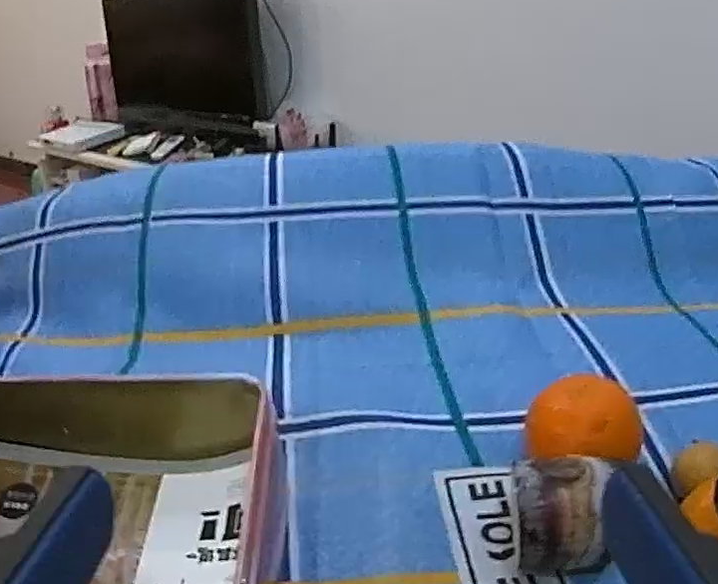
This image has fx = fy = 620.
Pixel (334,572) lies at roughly 0.192 m from the camera.
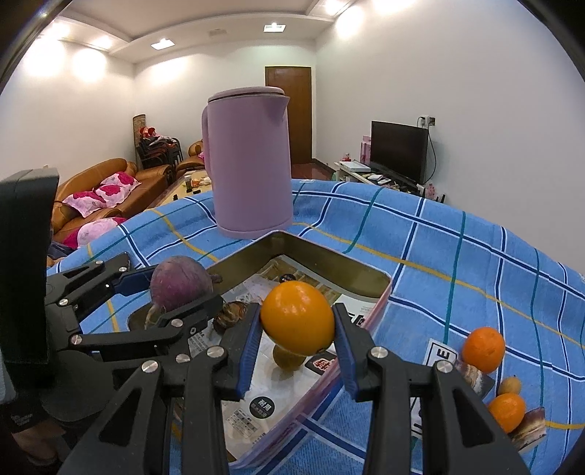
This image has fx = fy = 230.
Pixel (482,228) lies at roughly 0.258 m from the camera.
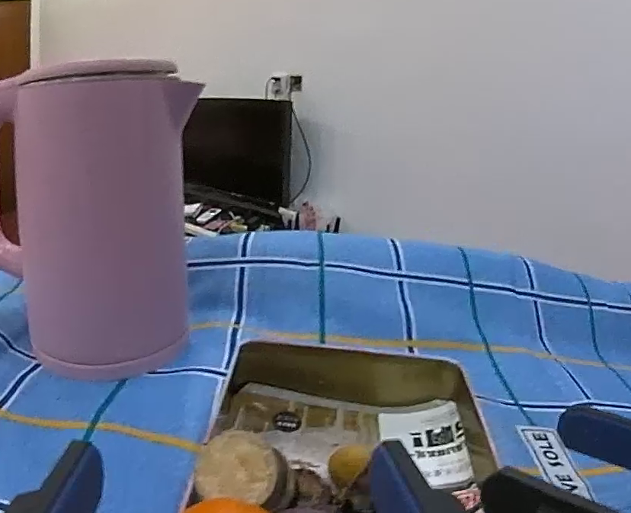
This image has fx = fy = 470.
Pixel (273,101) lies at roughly 1.802 m from the camera.
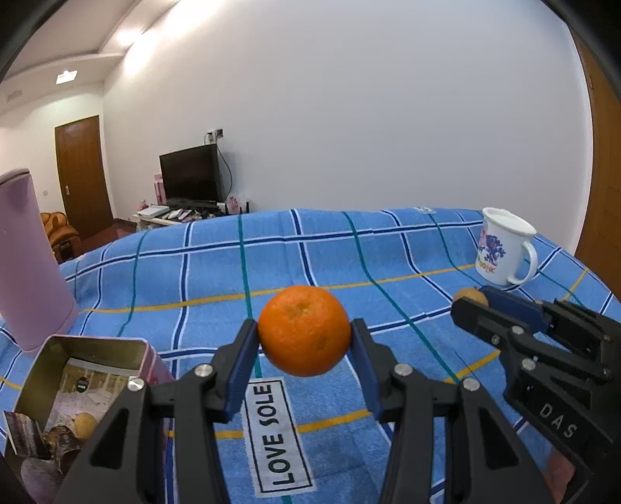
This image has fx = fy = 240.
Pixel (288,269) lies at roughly 0.299 m from the camera.
